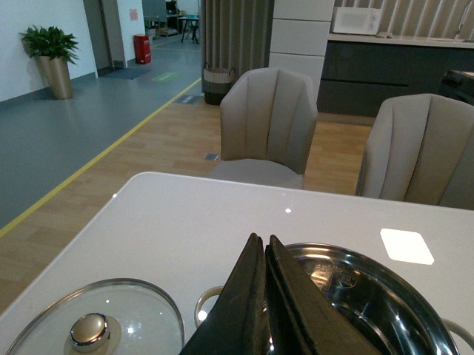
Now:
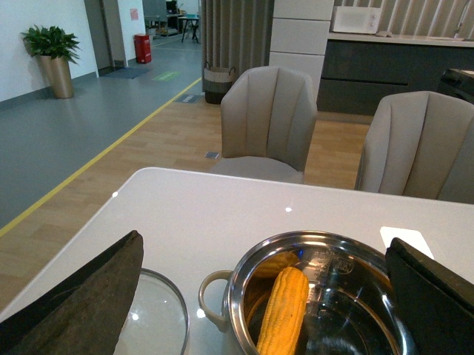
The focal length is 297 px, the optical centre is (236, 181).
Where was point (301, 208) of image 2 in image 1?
[301, 214]
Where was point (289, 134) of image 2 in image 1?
[290, 137]
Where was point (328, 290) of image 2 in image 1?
[332, 304]
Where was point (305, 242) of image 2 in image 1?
[307, 255]
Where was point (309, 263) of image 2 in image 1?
[312, 276]
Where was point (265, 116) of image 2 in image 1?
[265, 118]
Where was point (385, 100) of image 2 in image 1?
[387, 103]
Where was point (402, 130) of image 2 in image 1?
[404, 133]
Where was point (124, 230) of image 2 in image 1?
[120, 237]
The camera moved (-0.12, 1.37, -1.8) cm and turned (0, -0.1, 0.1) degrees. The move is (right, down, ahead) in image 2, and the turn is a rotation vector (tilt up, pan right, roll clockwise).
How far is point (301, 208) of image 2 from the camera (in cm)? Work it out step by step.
In image 1: (301, 214)
Lens distortion: small
Corrected for the turn = (301, 214) rotated by (0, 0.1, -0.1) degrees = (302, 214)
Parallax in y = 214 - 208 = 6 px, too small to triangulate
Estimated depth ~ 73.2 cm
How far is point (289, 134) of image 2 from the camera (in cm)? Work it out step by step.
In image 1: (290, 137)
Lens distortion: small
Corrected for the turn = (290, 137) rotated by (0, 0.1, -0.1) degrees = (290, 137)
Parallax in y = 137 - 134 = 3 px, too small to triangulate
Estimated depth ~ 150.4 cm
